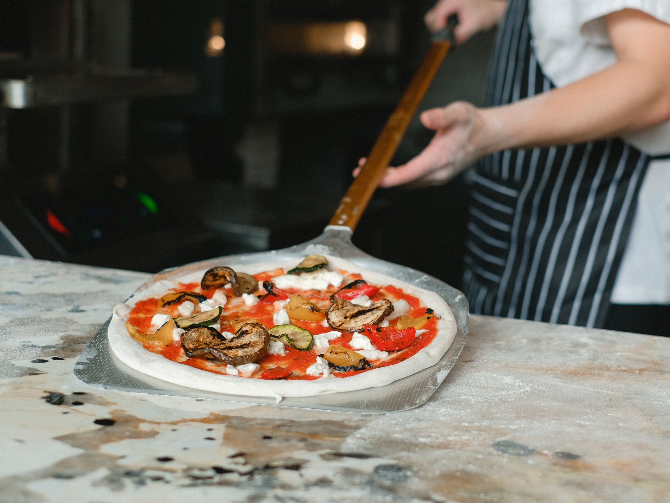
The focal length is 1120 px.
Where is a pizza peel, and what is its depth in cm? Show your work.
Pixel: (326, 243)
Endpoints: (180, 396), (455, 25)
Size in pixels = √((455 - 180)² + (396 - 25)²) = 462 px
Physical size ≈ 46.9 cm
Depth = focal length × physical size / size in pixels = 1120 × 46.9 / 462 = 113.7 cm
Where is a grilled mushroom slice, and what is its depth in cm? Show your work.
Pixel: (230, 348)
Endpoints: (181, 344), (269, 344)
Size in pixels = 269 - 181 = 88 px
Physical size ≈ 7.6 cm
Depth = focal length × physical size / size in pixels = 1120 × 7.6 / 88 = 96.7 cm
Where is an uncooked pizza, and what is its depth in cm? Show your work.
Pixel: (282, 329)
Endpoints: (108, 331), (456, 326)
Size in pixels = √((456 - 108)² + (331 - 326)²) = 348 px
Physical size ≈ 32.0 cm
Depth = focal length × physical size / size in pixels = 1120 × 32.0 / 348 = 103.0 cm
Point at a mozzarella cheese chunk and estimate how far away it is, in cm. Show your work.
Pixel: (309, 280)
Endpoints: (273, 283), (344, 278)
Size in pixels = √((344 - 273)² + (283 - 278)²) = 71 px
Physical size ≈ 7.2 cm
Depth = focal length × physical size / size in pixels = 1120 × 7.2 / 71 = 113.6 cm
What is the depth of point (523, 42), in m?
1.521
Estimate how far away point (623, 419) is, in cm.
92.8
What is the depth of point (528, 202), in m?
1.563
